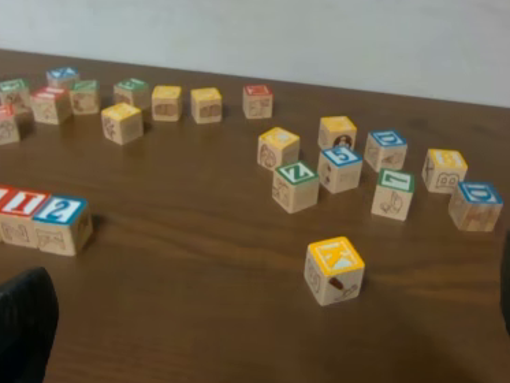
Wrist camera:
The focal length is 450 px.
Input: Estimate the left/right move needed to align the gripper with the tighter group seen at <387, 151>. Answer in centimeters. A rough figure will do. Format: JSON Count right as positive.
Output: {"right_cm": 11}
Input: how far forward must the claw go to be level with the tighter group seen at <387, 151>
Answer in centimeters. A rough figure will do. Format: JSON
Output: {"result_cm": 32}
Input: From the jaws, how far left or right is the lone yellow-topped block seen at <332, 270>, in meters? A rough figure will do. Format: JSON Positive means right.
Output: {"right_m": 0.04}
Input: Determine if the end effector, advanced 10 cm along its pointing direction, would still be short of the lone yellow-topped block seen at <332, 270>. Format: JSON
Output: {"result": true}
